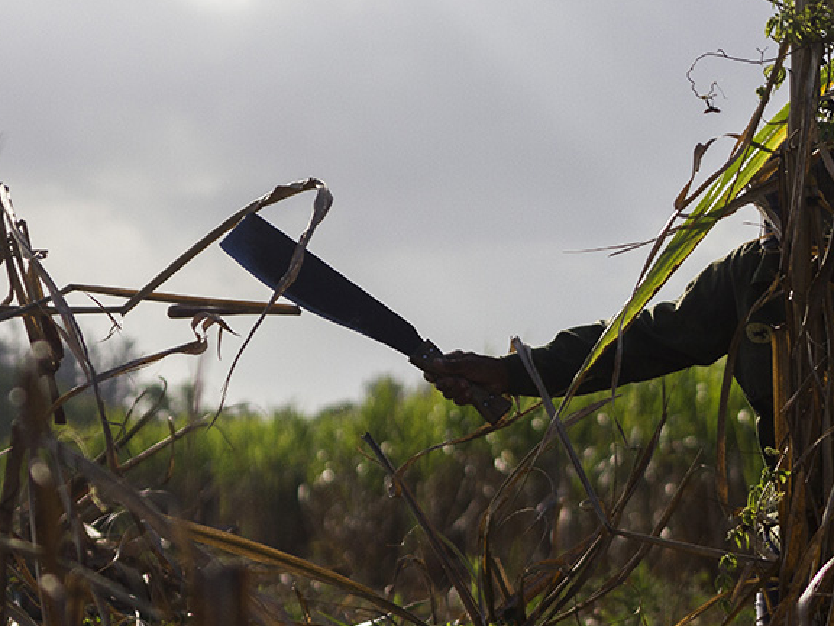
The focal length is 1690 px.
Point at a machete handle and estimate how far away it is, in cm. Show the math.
Pixel: (472, 390)
Opposite edges: (419, 348), (504, 415)
Size in pixels = √((504 − 419)² + (415 − 348)²) = 108 px
True size ≈ 18.3 cm
Distance from the camera = focal length × true size ÷ size in pixels = 1690 × 18.3 ÷ 108 = 286.4 cm
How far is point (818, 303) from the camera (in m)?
2.030
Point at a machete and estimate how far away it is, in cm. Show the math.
Pixel: (338, 297)
Opposite edges: (230, 232), (506, 409)
Size in pixels = √((506 − 230)² + (409 − 232)²) = 328 px
True size ≈ 50.1 cm
Distance from the camera = focal length × true size ÷ size in pixels = 1690 × 50.1 ÷ 328 = 258.1 cm
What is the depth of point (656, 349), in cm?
314.7
